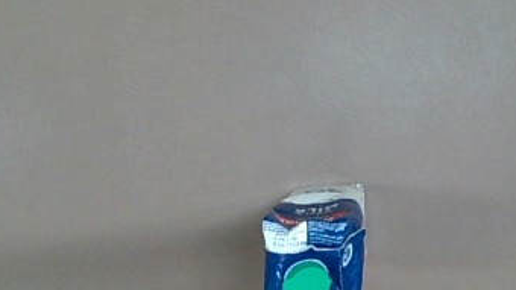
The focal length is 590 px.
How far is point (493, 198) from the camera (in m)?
0.612
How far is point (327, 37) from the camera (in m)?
0.589
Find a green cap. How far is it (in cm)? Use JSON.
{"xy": [305, 284], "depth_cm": 41.9}
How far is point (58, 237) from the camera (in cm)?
62.4
